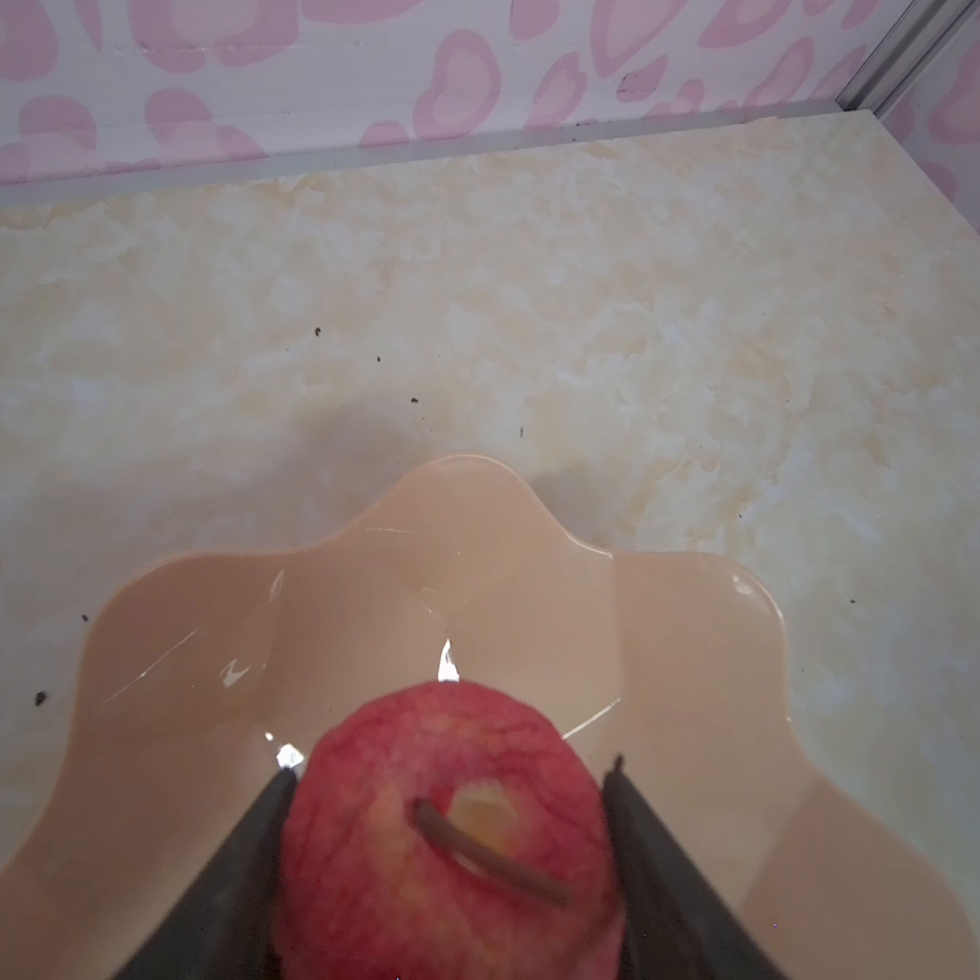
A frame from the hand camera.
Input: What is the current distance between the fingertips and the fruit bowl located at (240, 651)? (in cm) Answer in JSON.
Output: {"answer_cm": 8.6}
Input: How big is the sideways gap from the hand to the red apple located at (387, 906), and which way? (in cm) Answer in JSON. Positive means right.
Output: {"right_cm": -0.7}
